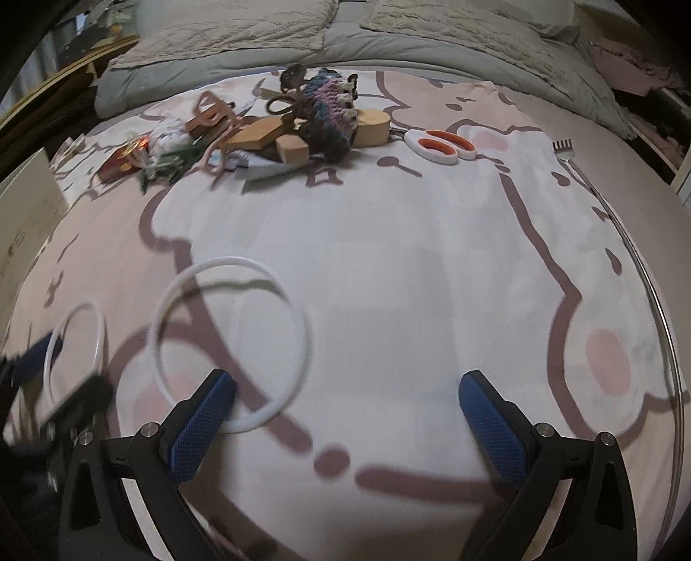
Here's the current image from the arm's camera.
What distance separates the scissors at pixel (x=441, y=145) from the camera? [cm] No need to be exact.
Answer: 19 cm
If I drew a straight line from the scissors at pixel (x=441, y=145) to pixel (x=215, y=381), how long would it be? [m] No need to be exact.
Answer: 0.23 m
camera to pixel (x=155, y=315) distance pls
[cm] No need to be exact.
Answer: 11 cm
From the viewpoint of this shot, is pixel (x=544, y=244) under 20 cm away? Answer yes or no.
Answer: yes
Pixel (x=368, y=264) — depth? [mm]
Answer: 128 mm
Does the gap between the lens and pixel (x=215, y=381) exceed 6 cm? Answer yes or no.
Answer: yes
